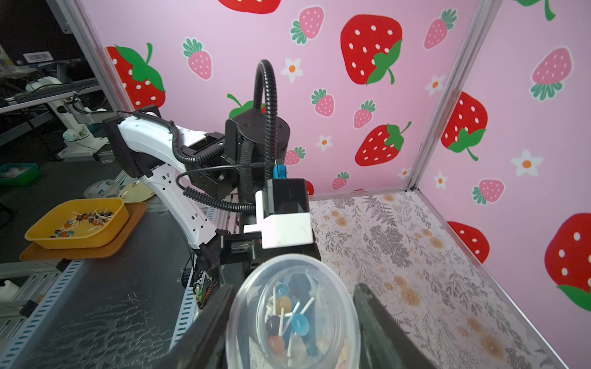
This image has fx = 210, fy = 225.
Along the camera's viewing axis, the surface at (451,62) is 64.2 centimeters out.
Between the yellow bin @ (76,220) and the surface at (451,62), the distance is 136.1 centimeters.
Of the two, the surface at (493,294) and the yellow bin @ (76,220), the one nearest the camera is the surface at (493,294).
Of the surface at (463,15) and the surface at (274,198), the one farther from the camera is the surface at (463,15).
